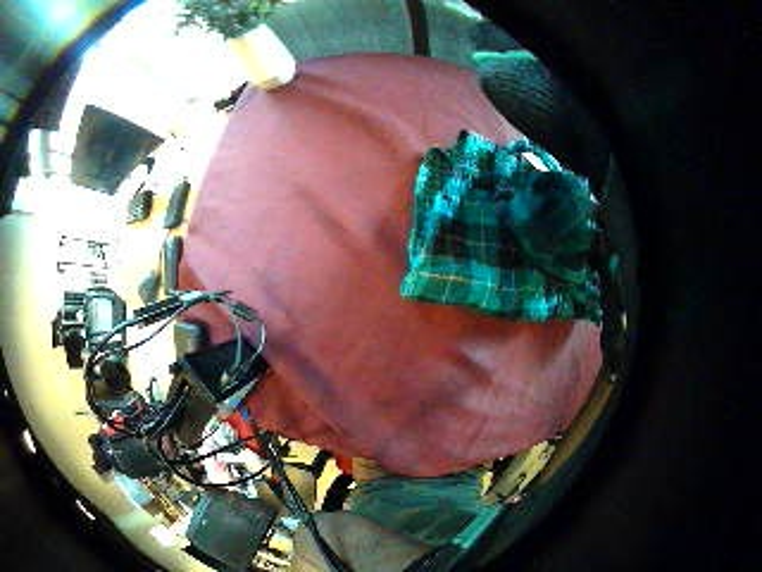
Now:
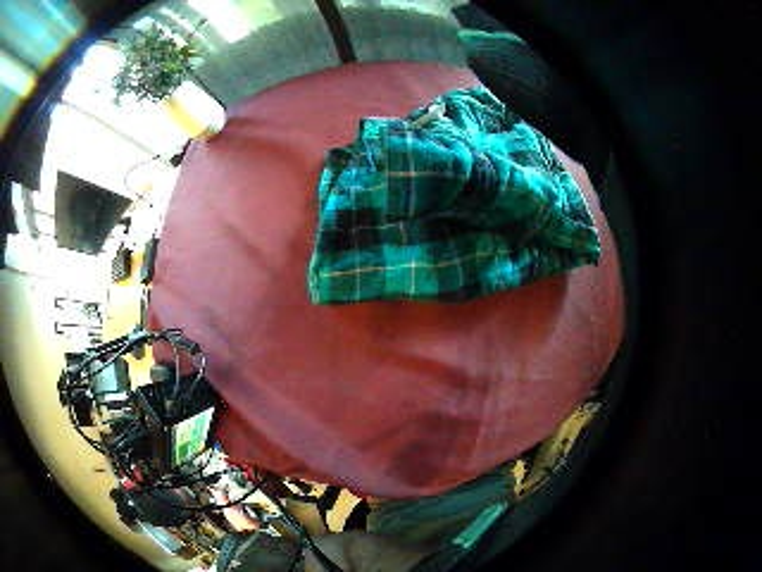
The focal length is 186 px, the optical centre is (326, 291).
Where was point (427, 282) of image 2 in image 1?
[492, 300]
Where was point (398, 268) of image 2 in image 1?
[479, 283]
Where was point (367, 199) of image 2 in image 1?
[461, 211]
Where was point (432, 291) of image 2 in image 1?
[493, 309]
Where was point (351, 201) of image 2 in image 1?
[450, 208]
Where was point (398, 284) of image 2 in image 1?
[475, 297]
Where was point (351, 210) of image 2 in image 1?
[448, 218]
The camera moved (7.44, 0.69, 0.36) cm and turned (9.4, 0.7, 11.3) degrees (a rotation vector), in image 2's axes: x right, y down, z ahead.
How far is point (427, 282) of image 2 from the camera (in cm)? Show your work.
Match in image 1: (492, 300)
Lens distortion: too large to triangulate
Depth by eye ≈ 12.9 cm
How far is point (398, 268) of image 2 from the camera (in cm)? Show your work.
Match in image 1: (479, 283)
Lens distortion: too large to triangulate
Depth by eye ≈ 13.3 cm
